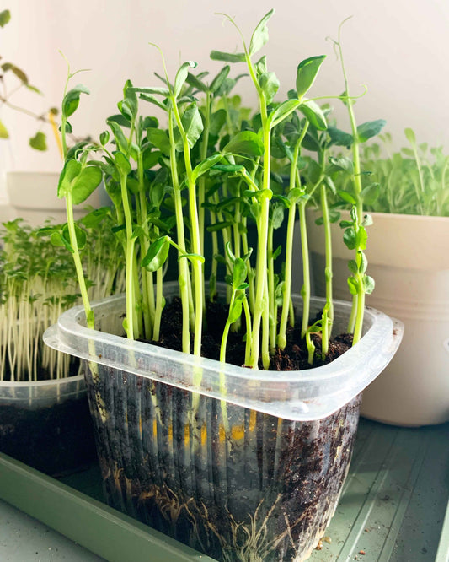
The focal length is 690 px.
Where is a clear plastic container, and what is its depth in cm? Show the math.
Pixel: (224, 436)
Opposite edges: (47, 343), (348, 462)
Apparent size = √((348 - 47)² + (462 - 343)²) = 324 px
Actual size ≈ 13.8 cm
Depth = focal length · actual size / apparent size = 690 · 13.8 / 324 = 29.4 cm
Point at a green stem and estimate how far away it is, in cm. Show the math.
Pixel: (360, 203)
Opposite edges: (339, 41), (360, 337)
Apparent size = √((360 - 339)² + (337 - 41)²) = 297 px
Actual size ≈ 13.7 cm
Depth = focal length · actual size / apparent size = 690 · 13.7 / 297 = 31.8 cm
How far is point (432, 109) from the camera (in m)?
0.415
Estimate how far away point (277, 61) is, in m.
0.449
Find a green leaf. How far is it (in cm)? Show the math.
Pixel: (260, 34)
Opposite edges: (251, 55), (271, 9)
Apparent size = √((271 - 251)² + (55 - 9)²) = 50 px
Actual size ≈ 2.0 cm
Depth = focal length · actual size / apparent size = 690 · 2.0 / 50 = 27.6 cm
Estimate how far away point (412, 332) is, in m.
0.386
